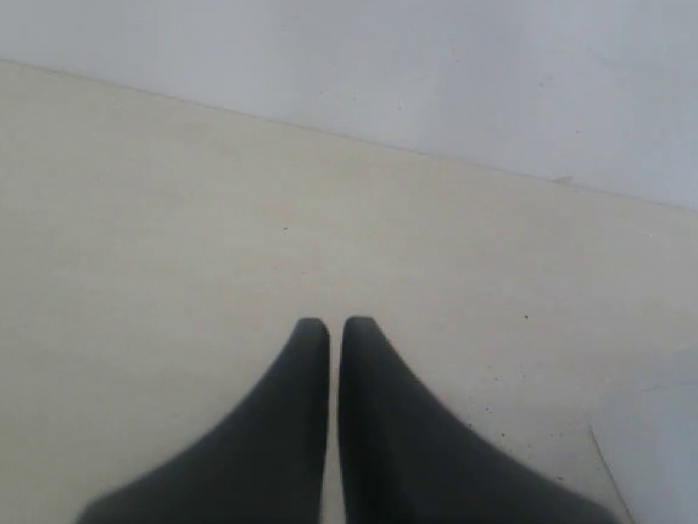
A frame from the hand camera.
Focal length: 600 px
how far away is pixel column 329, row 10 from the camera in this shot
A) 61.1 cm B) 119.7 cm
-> A
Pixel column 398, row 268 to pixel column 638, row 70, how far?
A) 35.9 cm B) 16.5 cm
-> A
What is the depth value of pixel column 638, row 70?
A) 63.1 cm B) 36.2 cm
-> A
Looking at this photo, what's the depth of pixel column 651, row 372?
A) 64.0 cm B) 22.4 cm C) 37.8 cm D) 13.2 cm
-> C
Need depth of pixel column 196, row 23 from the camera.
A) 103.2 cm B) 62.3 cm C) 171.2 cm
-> B
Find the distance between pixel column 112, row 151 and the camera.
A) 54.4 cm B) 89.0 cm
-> A
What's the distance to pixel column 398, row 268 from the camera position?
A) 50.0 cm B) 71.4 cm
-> A
